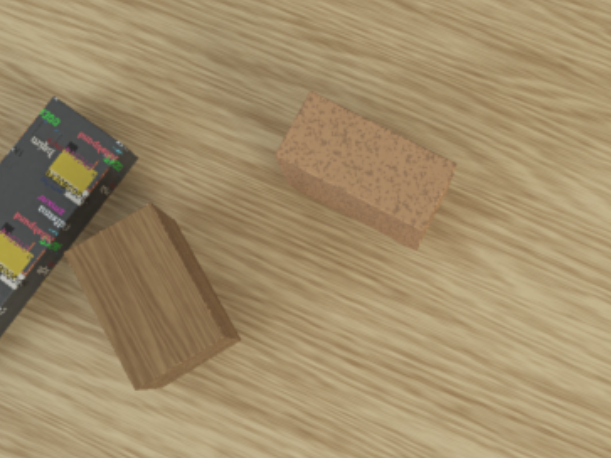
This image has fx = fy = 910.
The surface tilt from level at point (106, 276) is 0°.
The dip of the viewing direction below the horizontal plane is 80°.
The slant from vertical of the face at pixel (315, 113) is 90°.
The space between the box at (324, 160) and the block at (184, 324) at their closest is 8 cm.
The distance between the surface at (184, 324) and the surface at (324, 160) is 13 cm.
